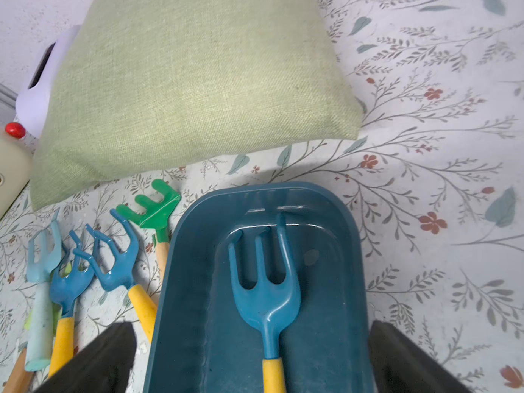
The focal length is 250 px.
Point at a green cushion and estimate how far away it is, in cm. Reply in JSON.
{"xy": [199, 71], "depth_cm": 23.2}
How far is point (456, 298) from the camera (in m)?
0.195
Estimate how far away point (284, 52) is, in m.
0.218
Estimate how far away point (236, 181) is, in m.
0.318
